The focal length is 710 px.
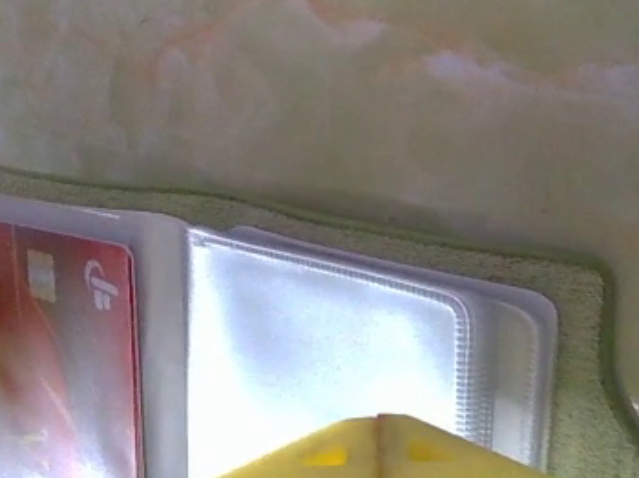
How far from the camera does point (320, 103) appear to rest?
126 mm

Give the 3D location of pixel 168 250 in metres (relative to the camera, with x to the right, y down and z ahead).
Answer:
(-0.031, 0.002, 0.150)

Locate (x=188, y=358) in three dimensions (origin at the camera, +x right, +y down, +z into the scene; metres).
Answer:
(-0.027, 0.025, 0.153)

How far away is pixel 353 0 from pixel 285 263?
48 mm

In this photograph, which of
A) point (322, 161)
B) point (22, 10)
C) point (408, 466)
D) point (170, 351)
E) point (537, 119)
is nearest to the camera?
point (408, 466)

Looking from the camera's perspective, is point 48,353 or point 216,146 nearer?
point 216,146

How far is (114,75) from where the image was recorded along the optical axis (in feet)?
0.528

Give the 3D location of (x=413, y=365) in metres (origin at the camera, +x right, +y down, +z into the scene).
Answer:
(0.015, 0.021, 0.118)

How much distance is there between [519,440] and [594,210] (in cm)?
4.0

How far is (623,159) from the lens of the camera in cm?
9.6

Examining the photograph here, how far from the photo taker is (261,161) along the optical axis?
13.8 centimetres

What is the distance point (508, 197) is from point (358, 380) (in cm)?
4.2

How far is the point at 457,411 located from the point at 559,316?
0.075 feet

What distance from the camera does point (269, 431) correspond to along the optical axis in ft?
0.470

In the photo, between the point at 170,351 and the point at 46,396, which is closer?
the point at 170,351

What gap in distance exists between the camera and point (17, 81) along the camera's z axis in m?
0.186

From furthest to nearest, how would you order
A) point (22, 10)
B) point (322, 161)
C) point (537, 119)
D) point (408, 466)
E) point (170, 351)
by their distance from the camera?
point (22, 10)
point (170, 351)
point (322, 161)
point (537, 119)
point (408, 466)

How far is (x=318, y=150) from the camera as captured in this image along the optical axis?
129 millimetres

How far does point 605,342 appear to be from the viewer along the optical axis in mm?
103

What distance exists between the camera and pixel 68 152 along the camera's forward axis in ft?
0.583

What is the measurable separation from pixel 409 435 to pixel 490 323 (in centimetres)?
3.2

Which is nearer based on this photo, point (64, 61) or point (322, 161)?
point (322, 161)

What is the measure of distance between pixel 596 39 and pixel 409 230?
44 mm
